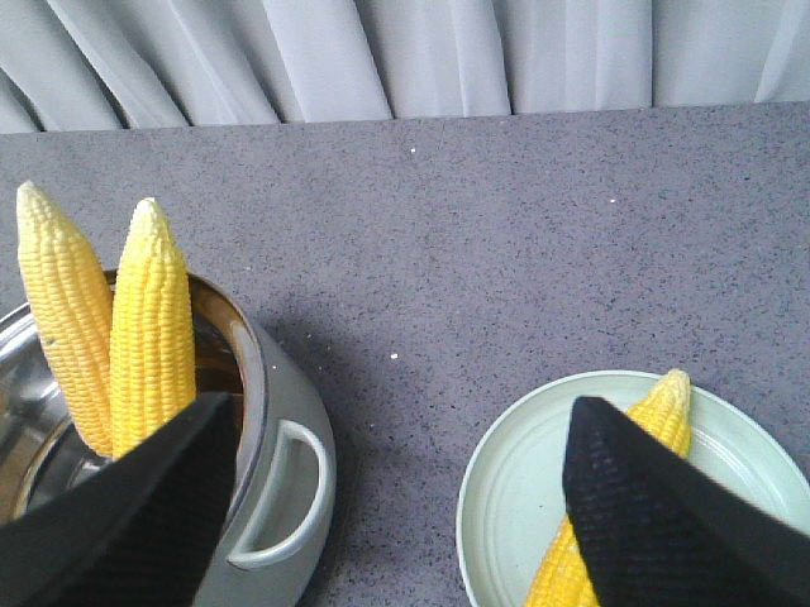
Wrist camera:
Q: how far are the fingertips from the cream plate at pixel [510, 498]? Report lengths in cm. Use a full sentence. Distance from the claw tips to the cream plate at pixel [510, 498] is estimated at 29.6 cm.
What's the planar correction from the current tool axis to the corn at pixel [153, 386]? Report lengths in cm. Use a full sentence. To line the gripper up with the corn at pixel [153, 386] in its own frame, it should move 13.8 cm to the left and 11.0 cm down.
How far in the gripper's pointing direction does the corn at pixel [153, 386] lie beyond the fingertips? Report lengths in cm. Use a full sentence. The remaining forward travel before the fingers are even with the corn at pixel [153, 386] is 20.9 cm.
